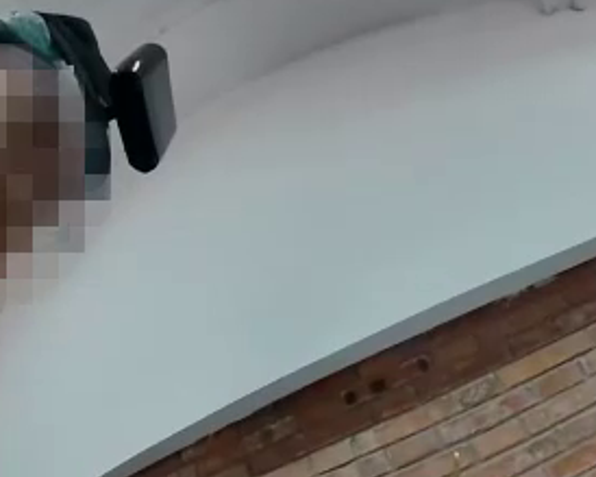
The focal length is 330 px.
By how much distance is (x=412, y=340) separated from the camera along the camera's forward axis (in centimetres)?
73.7

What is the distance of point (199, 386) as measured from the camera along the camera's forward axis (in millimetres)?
825

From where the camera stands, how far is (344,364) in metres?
0.718

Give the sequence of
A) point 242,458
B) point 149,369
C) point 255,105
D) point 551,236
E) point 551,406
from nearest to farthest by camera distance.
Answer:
point 551,406 → point 551,236 → point 242,458 → point 149,369 → point 255,105

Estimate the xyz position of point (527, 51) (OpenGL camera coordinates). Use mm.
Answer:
(797, 831, -1115)

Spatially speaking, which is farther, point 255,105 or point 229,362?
point 255,105

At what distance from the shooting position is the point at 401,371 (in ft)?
2.307

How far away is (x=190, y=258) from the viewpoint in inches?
46.10

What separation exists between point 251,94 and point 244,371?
147.4 centimetres

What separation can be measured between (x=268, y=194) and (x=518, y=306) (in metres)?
0.831

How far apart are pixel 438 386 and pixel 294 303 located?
39.2 cm

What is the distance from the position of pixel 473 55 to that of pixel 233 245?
1.146 meters

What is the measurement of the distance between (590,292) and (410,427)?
55.7 cm

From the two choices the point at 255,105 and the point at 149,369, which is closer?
the point at 149,369

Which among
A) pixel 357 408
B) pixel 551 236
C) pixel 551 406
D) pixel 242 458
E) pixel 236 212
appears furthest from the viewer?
pixel 236 212

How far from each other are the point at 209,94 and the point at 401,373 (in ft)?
5.971

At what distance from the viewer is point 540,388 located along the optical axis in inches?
19.78

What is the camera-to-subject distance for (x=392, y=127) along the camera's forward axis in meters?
1.081

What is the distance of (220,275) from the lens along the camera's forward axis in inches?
40.35

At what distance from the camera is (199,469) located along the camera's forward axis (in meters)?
0.854

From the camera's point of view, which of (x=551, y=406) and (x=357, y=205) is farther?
(x=357, y=205)

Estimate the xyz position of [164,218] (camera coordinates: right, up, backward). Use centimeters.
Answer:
(-53.2, 9.2, -144.9)

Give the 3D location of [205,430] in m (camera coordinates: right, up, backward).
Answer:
(-0.271, -0.457, -0.803)
